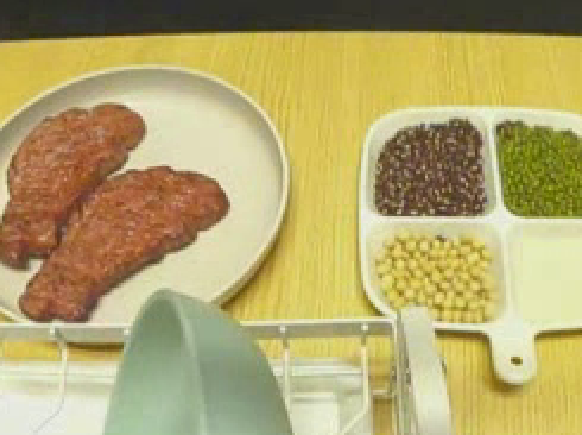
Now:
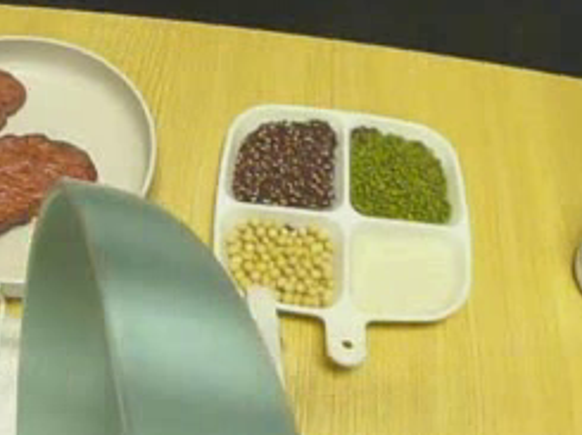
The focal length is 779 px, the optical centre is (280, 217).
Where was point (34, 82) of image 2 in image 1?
[152, 112]
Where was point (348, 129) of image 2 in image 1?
[491, 126]
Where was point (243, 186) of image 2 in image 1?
[386, 199]
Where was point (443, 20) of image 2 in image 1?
[574, 2]
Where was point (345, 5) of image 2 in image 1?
out of view
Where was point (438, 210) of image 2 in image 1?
out of view
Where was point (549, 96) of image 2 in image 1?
out of view
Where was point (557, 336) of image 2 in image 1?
out of view
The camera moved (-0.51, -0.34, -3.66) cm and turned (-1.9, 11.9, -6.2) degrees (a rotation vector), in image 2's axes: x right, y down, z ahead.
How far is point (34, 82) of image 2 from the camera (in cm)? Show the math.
In image 1: (152, 112)
Lens distortion: too large to triangulate
Estimated depth ≈ 50.7 cm
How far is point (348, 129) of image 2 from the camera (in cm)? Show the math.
In image 1: (491, 126)
Lens distortion: too large to triangulate
Estimated depth ≈ 51.8 cm
